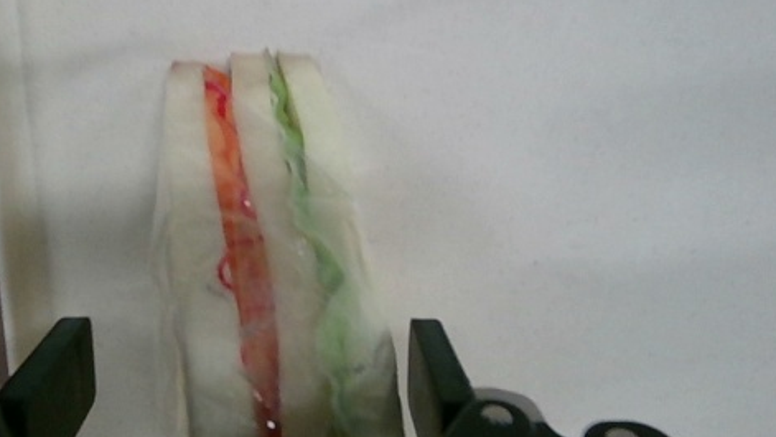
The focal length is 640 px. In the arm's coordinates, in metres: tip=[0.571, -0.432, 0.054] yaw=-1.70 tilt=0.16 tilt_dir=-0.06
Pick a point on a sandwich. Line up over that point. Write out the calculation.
Sandwich: pixel (274, 292)
Where the gripper would land: (255, 338)
Offset right in the picture ≈ 0.006 m
Offset up in the picture ≈ 0.016 m
Picture right, in the arm's axes = (cos(yaw), sin(yaw)) = (cos(-1.70), sin(-1.70)) = (-0.129, -0.992)
Picture up, in the arm's axes = (-sin(yaw), cos(yaw)) = (0.992, -0.129)
Move = offset right × picture right + offset up × picture up = 0.006 × (-0.129, -0.992) + 0.016 × (0.992, -0.129) = (0.015, -0.008) m
New position = tip + move = (0.571, -0.432) + (0.015, -0.008) = (0.586, -0.440) m
Length of the move = √(0.015² + (-0.008)²) = 0.017 m
Already lined up (within 0.02 m)? 0.017 < 0.02, so yes
